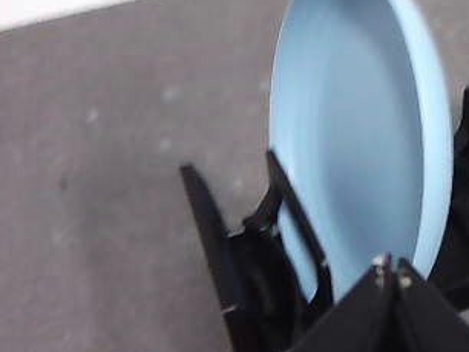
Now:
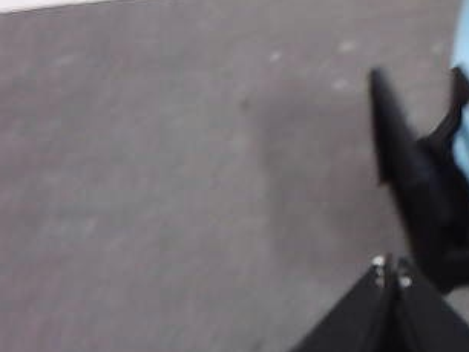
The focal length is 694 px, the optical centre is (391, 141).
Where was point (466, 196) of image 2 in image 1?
[290, 281]
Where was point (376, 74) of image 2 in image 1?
[189, 167]
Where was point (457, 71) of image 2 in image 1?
[271, 154]
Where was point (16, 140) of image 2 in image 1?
out of view
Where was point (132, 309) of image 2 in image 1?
out of view
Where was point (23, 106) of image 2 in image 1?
out of view
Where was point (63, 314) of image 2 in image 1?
out of view
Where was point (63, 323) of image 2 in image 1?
out of view
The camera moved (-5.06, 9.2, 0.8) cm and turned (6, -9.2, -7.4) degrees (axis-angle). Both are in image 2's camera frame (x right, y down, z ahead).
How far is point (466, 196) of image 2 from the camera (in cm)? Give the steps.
Match in image 1: (290, 281)
Lens distortion: small
Corrected for the turn = (290, 281) rotated by (-6, 9.2, 7.4) degrees = (379, 349)
Shift in y = 349 - 196 = 153 px
Pixels from centre = 349 - 141 = 208 px
Depth = (focal length × move down - pixels from centre × move ahead) / shift = (694 × 9.2 - 208 × 0.8) / 153 = (6384.8 - 166.4) / 153 = 6218.4 / 153 = 40.6 cm
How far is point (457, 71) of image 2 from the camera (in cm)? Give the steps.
Match in image 1: (271, 154)
Lens distortion: small
Corrected for the turn = (271, 154) rotated by (-6, 9.2, 7.4) degrees = (378, 218)
Shift in y = 218 - 71 = 147 px
Pixels from centre = 218 - 141 = 77 px
Depth = (focal length × move down - pixels from centre × move ahead) / shift = (694 × 9.2 - 77 × 0.8) / 147 = (6384.8 - 61.6) / 147 = 6323.2 / 147 = 43.0 cm
